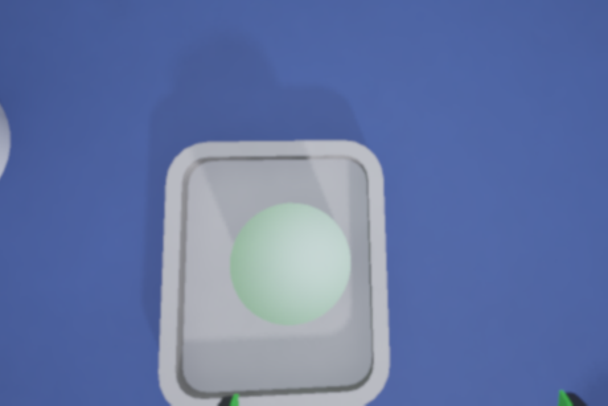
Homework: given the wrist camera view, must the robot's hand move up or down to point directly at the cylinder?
Move up in the image.
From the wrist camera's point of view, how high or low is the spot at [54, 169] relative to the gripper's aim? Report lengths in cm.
Nudge it 4.4 cm up.
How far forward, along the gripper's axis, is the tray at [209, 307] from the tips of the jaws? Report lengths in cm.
Estimated 6.6 cm.
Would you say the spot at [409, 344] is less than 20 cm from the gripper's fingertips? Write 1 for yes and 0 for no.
1
